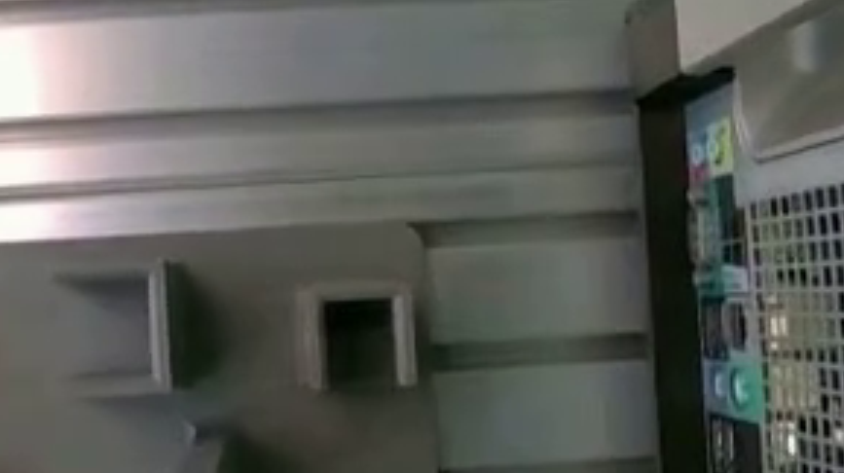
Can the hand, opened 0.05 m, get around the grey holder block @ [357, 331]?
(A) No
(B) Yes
B
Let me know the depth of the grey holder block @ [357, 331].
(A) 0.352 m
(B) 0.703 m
A
